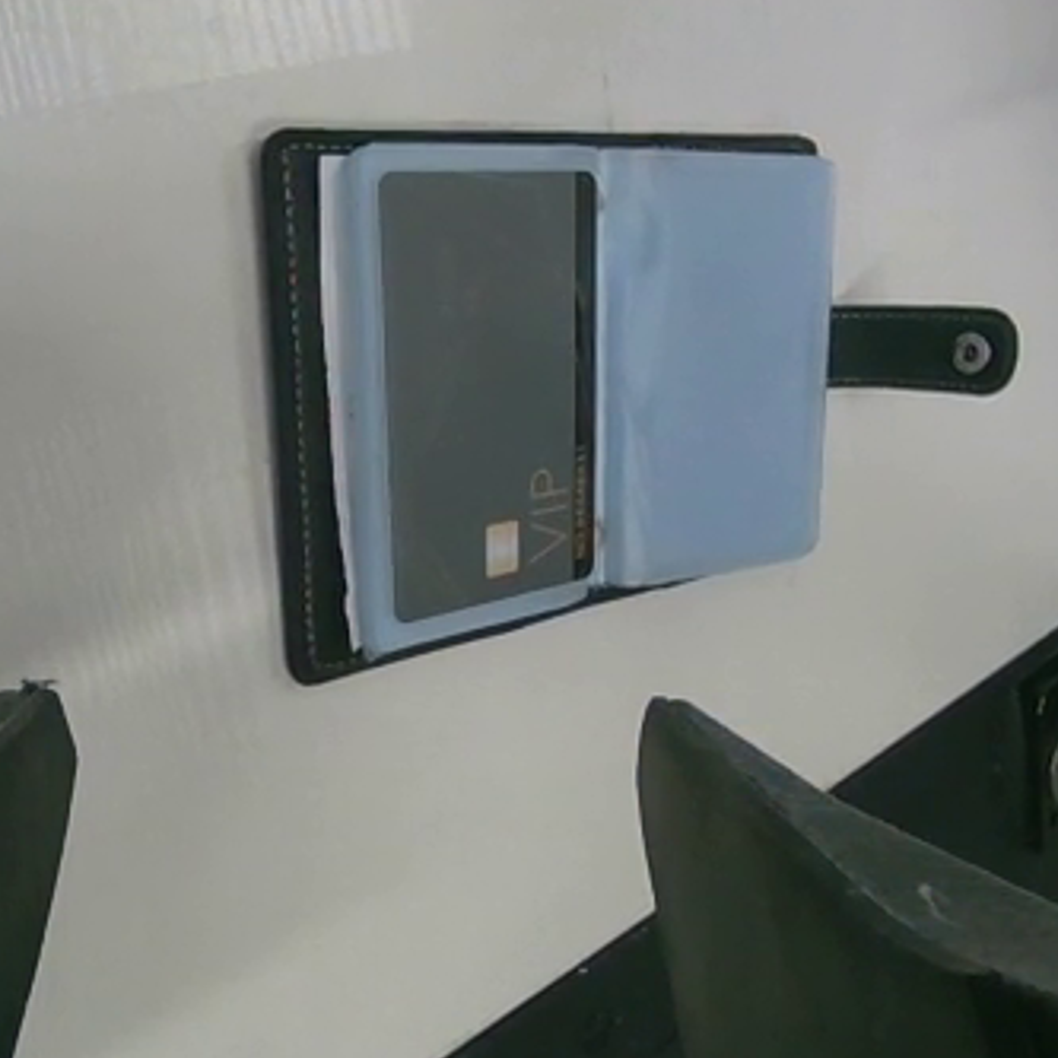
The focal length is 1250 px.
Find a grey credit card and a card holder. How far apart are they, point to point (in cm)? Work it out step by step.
Grey credit card: at (484, 249), depth ≈ 24.2 cm
Card holder: at (554, 357), depth ≈ 25.7 cm
Offset across the image ≈ 2.4 cm
Depth offset = 25.7 − 24.2 = 1.5 cm
Straight-line distance = √(offset across the image² + depth offset²) = √(2.4² + 1.5²) = 2.8 cm
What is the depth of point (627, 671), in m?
0.303
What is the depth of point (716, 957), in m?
0.110
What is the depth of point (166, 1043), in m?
0.245
